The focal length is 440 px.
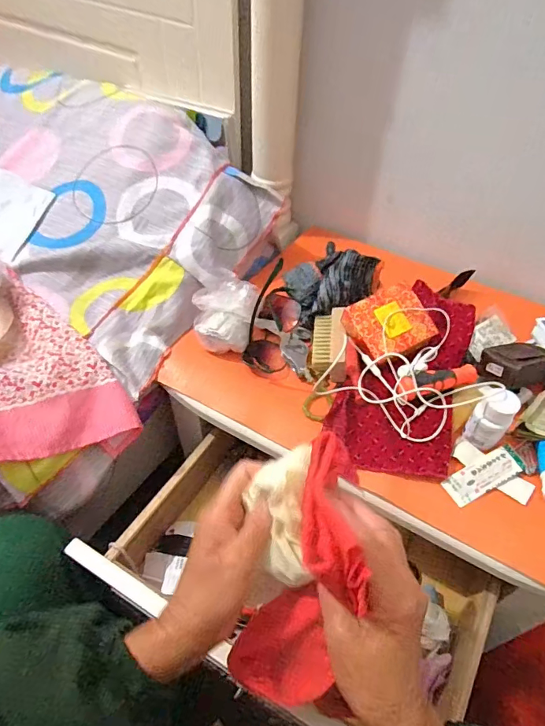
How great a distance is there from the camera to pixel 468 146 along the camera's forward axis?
23.28 inches

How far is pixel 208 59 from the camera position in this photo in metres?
0.656

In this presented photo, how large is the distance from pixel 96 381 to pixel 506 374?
0.443 m

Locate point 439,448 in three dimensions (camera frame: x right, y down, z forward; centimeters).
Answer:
(16.7, 8.8, 42.5)

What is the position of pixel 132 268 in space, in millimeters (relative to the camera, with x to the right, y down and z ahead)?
(-172, -111, 573)

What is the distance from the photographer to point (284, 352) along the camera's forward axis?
1.739ft

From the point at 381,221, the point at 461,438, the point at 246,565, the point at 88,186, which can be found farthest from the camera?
the point at 381,221

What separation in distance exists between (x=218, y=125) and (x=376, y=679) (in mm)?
701

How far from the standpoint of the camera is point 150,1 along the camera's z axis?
2.192 ft

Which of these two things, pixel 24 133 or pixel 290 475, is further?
pixel 24 133

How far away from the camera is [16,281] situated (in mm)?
533

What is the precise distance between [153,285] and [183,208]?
109 mm

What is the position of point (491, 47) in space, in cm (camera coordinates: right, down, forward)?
(24.8, -34.8, 53.9)

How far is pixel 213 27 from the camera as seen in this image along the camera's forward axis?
0.629 meters

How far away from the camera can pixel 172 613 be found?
262 mm

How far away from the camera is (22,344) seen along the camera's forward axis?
49.9cm

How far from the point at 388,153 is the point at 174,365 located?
1.359 ft

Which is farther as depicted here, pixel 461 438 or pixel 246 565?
pixel 461 438

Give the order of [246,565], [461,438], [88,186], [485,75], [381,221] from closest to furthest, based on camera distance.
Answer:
[246,565] < [461,438] < [485,75] < [88,186] < [381,221]

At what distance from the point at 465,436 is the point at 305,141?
475mm

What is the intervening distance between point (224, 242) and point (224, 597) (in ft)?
1.469

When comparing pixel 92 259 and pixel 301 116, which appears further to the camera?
pixel 301 116

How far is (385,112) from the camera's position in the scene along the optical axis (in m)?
0.621
